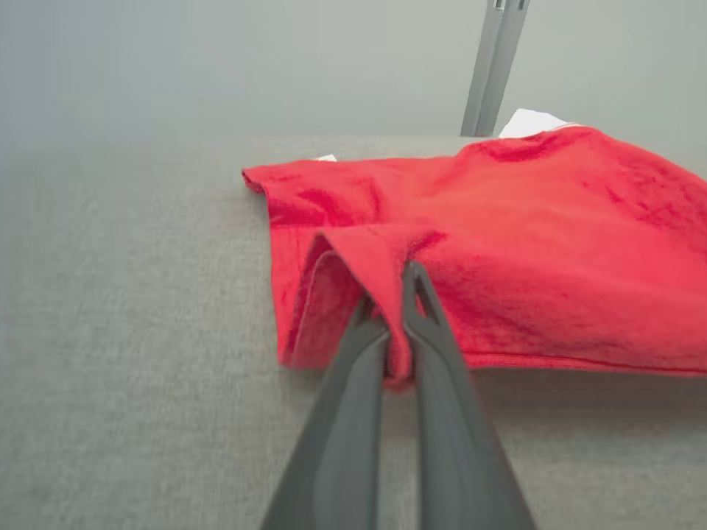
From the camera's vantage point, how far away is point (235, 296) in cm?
21.0

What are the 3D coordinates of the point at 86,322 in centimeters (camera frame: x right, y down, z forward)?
(-14.0, 3.0, 19.9)

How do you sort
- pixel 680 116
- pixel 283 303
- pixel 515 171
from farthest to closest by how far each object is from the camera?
pixel 680 116, pixel 515 171, pixel 283 303

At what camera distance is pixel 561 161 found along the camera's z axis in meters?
0.30

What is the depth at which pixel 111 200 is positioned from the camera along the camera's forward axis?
0.930 ft

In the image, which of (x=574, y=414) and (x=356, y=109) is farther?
(x=356, y=109)

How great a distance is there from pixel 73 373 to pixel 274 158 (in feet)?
0.74

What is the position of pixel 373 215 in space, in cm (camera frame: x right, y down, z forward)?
(1.4, -3.5, 24.6)

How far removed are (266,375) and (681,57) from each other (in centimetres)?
94.5

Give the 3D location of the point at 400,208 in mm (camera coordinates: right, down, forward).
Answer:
(34, -40, 248)

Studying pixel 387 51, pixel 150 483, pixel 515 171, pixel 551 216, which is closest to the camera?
pixel 150 483

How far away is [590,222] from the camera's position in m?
0.25

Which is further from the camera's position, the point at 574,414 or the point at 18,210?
the point at 18,210

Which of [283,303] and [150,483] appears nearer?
[150,483]

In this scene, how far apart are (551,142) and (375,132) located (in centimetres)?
41.8

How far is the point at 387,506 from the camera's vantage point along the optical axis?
13.9 cm

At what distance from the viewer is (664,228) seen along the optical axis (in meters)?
0.25

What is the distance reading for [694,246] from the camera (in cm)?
23.5

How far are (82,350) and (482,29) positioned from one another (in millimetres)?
687

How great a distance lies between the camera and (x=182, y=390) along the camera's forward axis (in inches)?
6.74

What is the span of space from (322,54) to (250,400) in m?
0.59

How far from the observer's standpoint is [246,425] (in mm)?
161

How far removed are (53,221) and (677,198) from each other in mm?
469
